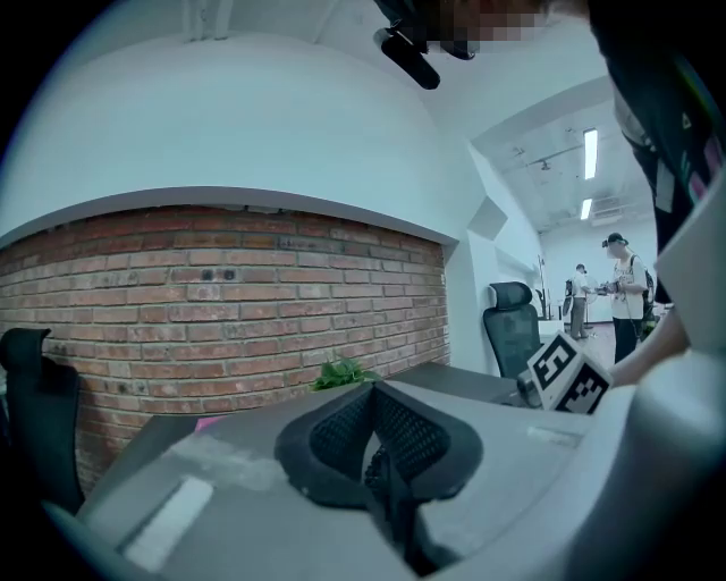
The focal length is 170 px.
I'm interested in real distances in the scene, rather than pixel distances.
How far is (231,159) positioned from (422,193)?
0.780 m

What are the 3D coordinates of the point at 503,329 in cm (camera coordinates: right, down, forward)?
(72.7, 19.4, 75.0)

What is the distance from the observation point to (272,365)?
1.605 feet

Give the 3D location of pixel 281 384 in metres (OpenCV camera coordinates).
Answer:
(-0.276, 0.303, 0.494)

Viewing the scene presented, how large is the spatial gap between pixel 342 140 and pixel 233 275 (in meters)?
0.633

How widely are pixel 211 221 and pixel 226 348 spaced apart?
1.347 ft

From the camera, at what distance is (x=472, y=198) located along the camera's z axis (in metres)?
0.772

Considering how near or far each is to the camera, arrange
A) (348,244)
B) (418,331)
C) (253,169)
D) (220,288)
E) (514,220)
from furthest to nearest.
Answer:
(514,220), (418,331), (348,244), (220,288), (253,169)

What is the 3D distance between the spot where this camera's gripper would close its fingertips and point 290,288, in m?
0.512

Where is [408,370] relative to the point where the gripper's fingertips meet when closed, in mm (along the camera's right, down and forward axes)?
(196, 310, 636)

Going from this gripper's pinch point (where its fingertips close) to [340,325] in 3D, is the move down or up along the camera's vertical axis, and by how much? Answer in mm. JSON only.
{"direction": "down", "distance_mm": 67}

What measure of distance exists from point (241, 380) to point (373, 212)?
72.7 centimetres

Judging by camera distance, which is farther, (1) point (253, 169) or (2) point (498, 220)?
(2) point (498, 220)

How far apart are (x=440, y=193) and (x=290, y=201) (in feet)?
2.586

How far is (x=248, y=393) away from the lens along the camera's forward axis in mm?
436

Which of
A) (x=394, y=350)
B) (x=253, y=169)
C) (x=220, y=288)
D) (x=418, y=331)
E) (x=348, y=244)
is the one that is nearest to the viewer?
(x=253, y=169)

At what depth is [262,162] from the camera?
0.388 meters

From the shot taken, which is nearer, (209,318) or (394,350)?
(209,318)

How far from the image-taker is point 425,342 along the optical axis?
84.4 centimetres

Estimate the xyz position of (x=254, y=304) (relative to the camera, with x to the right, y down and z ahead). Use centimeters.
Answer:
(-34.9, 3.7, 48.3)

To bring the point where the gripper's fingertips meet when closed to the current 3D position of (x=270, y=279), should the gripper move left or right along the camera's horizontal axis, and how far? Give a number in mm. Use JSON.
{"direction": "left", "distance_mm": 317}

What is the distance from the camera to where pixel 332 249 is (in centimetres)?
63.8

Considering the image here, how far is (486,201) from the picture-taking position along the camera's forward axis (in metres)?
0.733

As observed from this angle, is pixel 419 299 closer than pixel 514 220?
Yes

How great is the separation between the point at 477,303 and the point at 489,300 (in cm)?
14.8

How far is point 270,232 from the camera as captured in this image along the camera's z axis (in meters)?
0.524

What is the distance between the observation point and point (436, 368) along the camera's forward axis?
28.95 inches
